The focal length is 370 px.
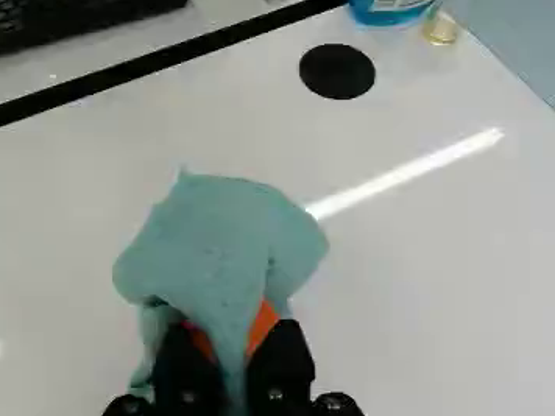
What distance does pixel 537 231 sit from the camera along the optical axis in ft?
1.28

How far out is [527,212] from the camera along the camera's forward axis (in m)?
0.40

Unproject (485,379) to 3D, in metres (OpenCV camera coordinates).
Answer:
(0.170, 0.141, 0.312)

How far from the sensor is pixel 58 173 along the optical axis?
0.37 meters

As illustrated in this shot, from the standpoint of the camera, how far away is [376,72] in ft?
1.56

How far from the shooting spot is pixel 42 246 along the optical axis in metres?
0.33

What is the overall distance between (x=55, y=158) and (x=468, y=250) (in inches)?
16.63

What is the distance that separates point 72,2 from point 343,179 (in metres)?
0.38

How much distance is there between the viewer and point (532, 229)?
1.277ft

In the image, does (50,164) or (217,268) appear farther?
(50,164)

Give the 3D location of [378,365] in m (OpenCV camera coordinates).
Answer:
(0.083, 0.131, 0.308)

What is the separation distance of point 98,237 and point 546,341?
40.8 cm

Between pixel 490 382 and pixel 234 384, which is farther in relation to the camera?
pixel 490 382

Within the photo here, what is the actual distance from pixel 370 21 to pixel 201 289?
485 mm

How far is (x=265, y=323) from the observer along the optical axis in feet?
0.42

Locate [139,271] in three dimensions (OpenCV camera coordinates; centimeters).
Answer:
(-5.2, 2.4, 13.3)

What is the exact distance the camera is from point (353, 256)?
13.97 inches

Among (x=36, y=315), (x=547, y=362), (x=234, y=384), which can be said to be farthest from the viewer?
(x=547, y=362)

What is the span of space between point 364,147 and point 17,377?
1.290 ft

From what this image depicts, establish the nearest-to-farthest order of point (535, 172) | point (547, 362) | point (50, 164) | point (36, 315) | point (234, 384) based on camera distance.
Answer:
point (234, 384) → point (36, 315) → point (547, 362) → point (50, 164) → point (535, 172)

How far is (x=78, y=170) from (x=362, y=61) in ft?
1.15

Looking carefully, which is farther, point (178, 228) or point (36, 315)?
point (36, 315)

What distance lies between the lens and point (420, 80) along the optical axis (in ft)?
1.56
